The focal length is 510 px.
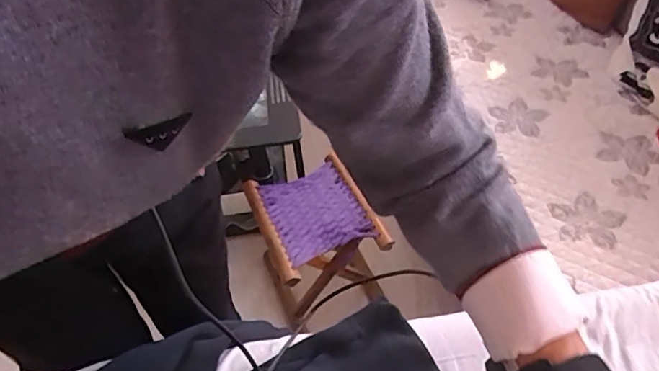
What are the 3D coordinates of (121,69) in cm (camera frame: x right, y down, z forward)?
(-10.3, -5.7, 25.1)

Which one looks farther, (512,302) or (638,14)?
(638,14)

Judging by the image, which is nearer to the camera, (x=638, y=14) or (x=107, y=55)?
(x=107, y=55)

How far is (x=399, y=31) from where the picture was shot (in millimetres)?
282

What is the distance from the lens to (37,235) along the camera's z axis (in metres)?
0.314

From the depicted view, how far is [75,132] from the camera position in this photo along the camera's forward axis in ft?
0.839

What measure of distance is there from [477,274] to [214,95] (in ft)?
0.693

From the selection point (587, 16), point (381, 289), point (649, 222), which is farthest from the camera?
point (587, 16)

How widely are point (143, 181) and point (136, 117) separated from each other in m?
0.066

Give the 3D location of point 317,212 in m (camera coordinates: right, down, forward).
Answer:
(-0.028, 0.062, 1.190)

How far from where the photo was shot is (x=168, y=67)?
25.8cm

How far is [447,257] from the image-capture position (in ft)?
1.215

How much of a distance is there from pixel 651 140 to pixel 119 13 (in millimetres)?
1278

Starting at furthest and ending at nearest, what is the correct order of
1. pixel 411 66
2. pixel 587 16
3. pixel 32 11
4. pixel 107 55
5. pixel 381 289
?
pixel 587 16, pixel 381 289, pixel 411 66, pixel 107 55, pixel 32 11

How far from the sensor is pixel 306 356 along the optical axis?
649mm

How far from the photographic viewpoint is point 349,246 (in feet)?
3.909

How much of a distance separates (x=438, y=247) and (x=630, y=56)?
1.276 metres

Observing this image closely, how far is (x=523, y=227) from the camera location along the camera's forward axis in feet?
1.149

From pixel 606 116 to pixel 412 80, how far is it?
116.6 centimetres

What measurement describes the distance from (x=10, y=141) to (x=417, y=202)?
26.3 cm

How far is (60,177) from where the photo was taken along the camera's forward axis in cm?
27.4

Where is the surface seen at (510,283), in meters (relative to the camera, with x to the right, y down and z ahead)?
(0.119, 0.064, 0.337)
